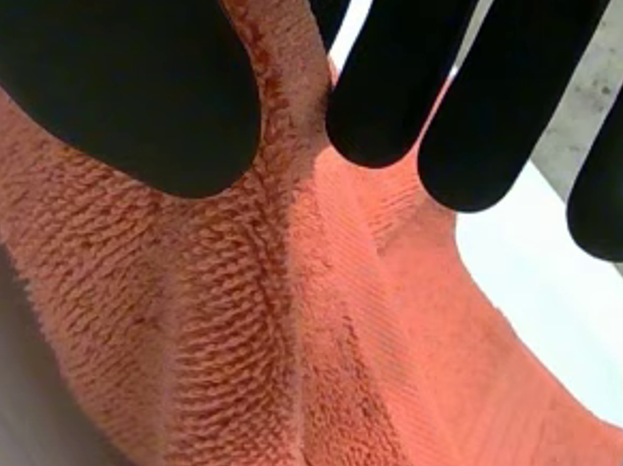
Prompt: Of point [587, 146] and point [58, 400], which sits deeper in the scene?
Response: point [587, 146]

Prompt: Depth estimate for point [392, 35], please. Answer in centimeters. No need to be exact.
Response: 13

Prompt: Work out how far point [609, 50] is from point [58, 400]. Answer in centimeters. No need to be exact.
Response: 54

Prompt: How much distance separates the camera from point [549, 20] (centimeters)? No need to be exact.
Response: 13

